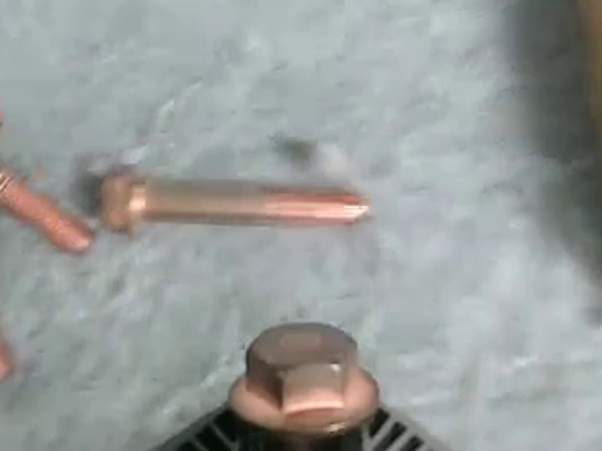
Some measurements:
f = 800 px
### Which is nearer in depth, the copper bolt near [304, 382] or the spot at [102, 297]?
The copper bolt near [304, 382]

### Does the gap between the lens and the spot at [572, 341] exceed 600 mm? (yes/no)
No

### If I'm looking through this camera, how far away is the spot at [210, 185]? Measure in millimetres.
228 mm

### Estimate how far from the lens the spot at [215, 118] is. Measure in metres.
0.238 m

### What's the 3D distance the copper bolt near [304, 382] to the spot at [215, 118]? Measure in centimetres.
14.0 cm

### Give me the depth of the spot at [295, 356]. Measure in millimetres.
113 mm

